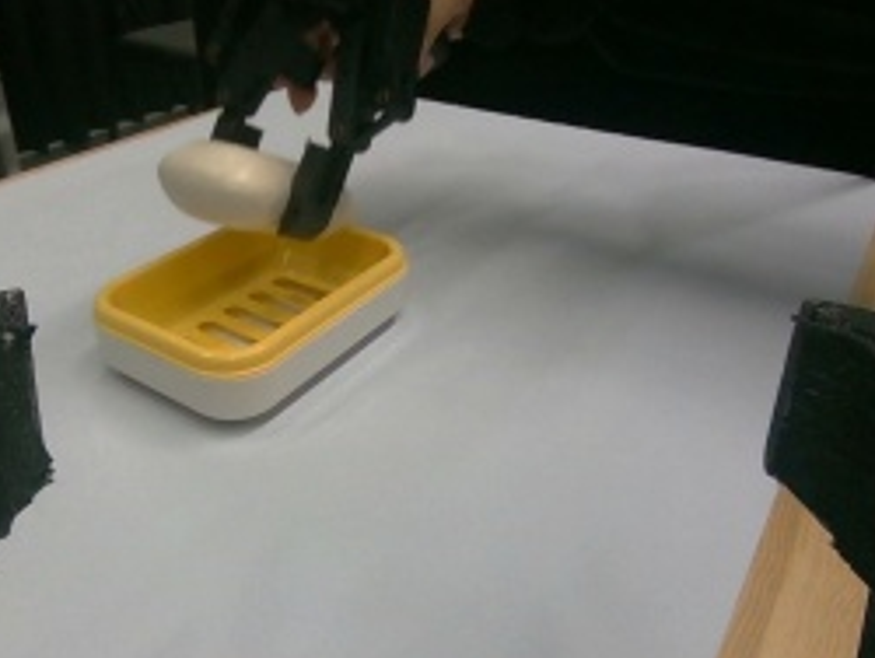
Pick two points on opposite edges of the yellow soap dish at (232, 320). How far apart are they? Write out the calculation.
Real size ≈ 13.6 cm
Edge pixels: (132, 374), (398, 241)
Apparent size = sqrt((398 - 132)^2 + (374 - 241)^2) = 297 px
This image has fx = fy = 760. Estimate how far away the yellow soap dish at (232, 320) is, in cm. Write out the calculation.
Distance from the camera = focal length * real size / apparent size = 760 * 13.6 / 297 = 34.8 cm
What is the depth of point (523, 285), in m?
0.401
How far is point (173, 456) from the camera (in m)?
0.289
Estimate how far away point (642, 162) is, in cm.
56.3
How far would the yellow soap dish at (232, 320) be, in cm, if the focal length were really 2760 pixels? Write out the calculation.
Distance from the camera = focal length * real size / apparent size = 2760 * 13.6 / 297 = 126.4 cm
